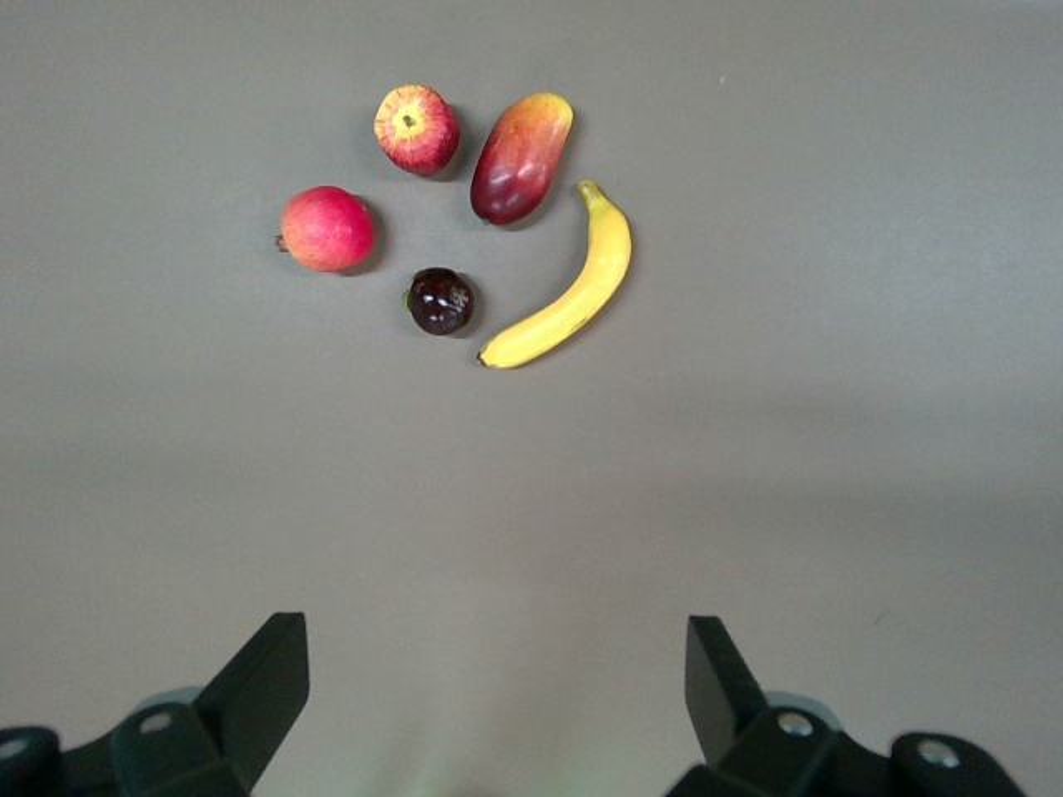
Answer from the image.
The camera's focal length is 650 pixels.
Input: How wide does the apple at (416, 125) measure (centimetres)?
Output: 6.6 centimetres
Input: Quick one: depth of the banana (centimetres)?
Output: 57.9 centimetres
